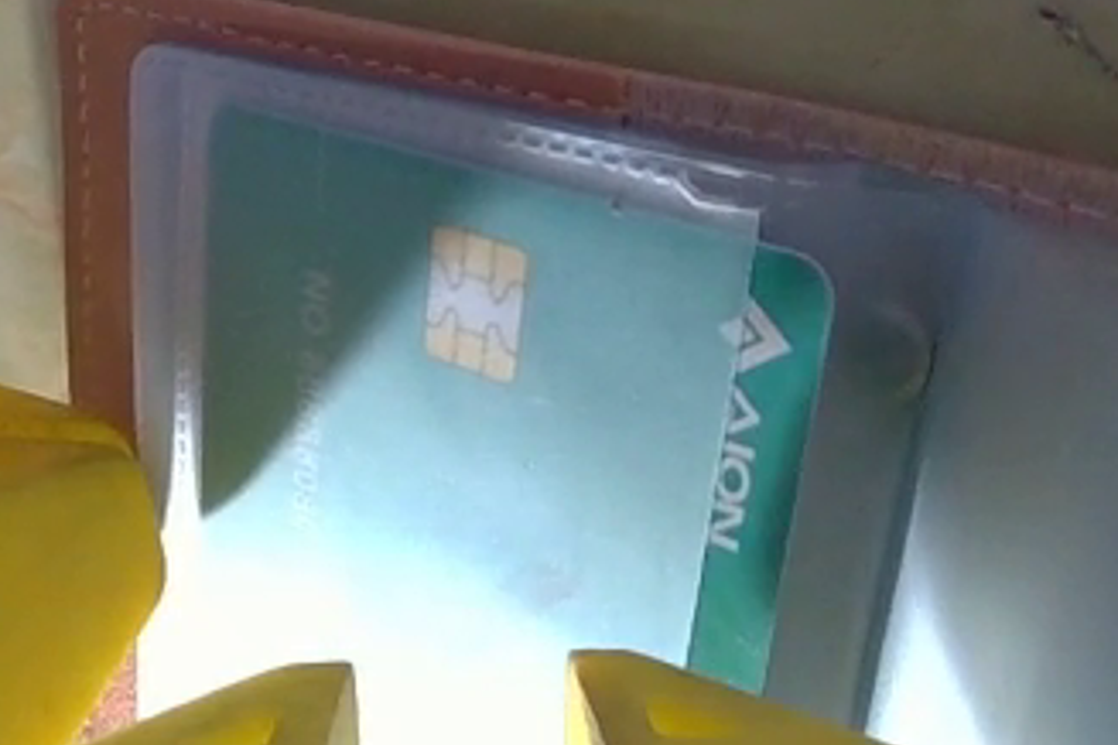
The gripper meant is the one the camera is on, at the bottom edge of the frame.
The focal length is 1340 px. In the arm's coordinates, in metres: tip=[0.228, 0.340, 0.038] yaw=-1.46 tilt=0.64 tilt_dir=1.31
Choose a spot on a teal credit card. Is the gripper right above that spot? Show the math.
Teal credit card: pixel (781, 336)
Where the gripper would land: (572, 622)
Error right in the picture ≈ 0.016 m
Error up in the picture ≈ 0.026 m
Picture right, in the arm's axes = (cos(yaw), sin(yaw)) = (cos(-1.46), sin(-1.46)) = (0.111, -0.994)
Picture up, in the arm's axes = (-sin(yaw), cos(yaw)) = (0.994, 0.111)
Move = error right × picture right + error up × picture up = 0.016 × (0.111, -0.994) + 0.026 × (0.994, 0.111) = (0.028, -0.013) m
Goal = tip + move = (0.228, 0.340) + (0.028, -0.013) = (0.256, 0.327) m
Length of the move = √(0.028² + (-0.013)²) = 0.031 m
Lined up (within 0.02 m)? 0.031 ≥ 0.02, so no
